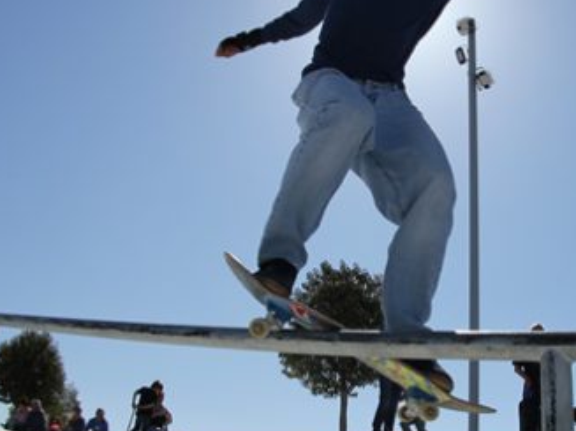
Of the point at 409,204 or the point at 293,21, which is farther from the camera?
the point at 293,21

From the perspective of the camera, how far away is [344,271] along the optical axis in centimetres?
2909

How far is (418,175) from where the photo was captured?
113 inches

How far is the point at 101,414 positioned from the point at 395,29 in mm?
13924

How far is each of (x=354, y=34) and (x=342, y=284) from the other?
25.9 metres

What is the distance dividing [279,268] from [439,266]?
650 mm

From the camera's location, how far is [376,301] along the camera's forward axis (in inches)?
1112

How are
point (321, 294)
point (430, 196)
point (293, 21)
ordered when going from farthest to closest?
point (321, 294) > point (293, 21) > point (430, 196)

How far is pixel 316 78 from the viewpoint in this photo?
301 cm

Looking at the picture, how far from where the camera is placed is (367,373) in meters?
26.5

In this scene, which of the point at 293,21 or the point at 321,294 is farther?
the point at 321,294

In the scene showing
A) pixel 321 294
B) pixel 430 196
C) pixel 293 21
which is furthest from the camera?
pixel 321 294

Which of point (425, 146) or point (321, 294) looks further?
point (321, 294)

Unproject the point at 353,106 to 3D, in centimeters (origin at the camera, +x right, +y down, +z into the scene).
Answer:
(25, -43, 281)

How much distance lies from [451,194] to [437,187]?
98 mm

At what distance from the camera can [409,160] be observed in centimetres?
289

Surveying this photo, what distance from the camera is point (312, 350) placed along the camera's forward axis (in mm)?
2317

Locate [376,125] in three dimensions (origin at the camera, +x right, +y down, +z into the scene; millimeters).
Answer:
(368, -374, 2988)

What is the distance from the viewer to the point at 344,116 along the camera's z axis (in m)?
2.79

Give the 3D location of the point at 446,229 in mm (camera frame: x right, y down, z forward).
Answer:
(641, 60, 2865)

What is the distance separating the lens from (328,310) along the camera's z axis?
27859 millimetres

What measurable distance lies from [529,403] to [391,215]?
17.8 ft

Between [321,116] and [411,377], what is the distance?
109cm
